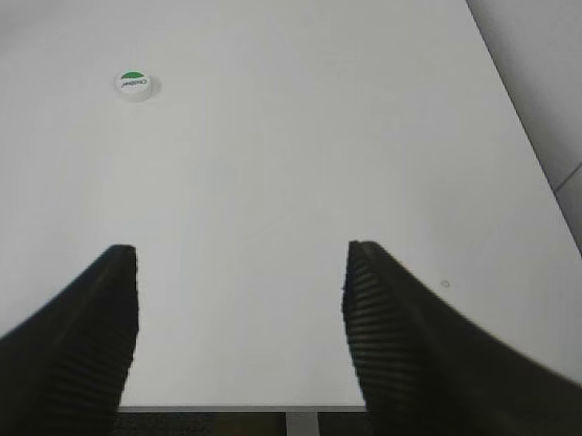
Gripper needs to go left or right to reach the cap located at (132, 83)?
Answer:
left
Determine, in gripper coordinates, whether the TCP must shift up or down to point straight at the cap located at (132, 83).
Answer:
down
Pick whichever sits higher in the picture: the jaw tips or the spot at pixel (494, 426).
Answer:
the jaw tips
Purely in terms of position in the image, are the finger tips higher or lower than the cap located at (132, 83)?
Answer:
lower
